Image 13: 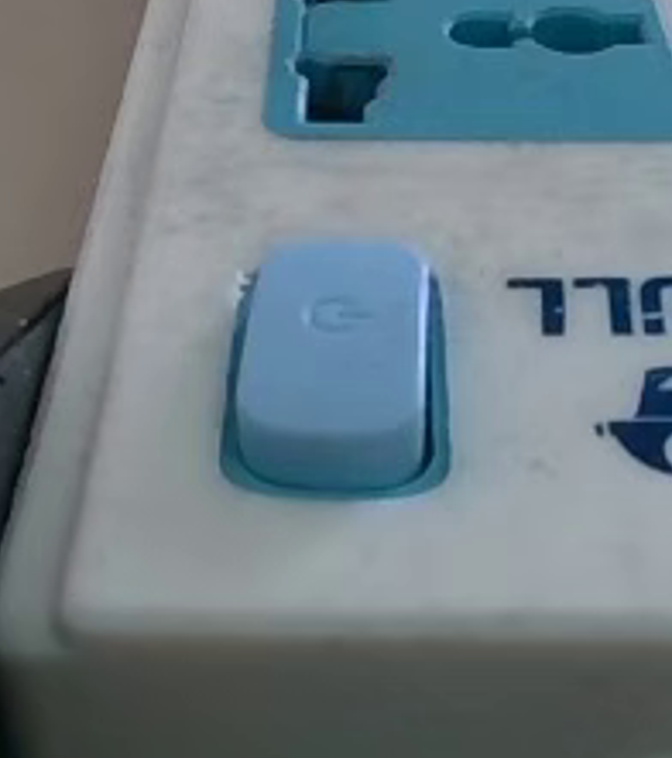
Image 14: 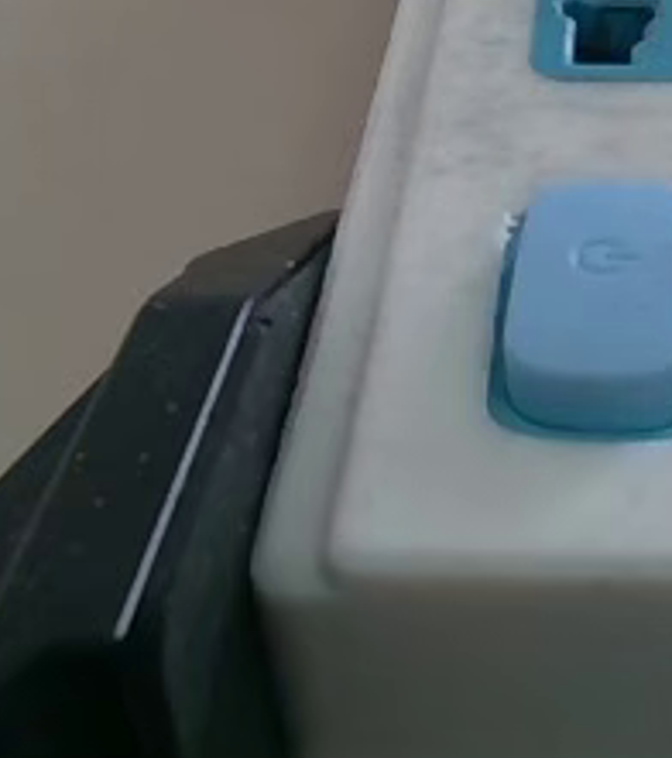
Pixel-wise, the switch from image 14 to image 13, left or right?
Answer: left
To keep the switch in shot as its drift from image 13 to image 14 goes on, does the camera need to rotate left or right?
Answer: right
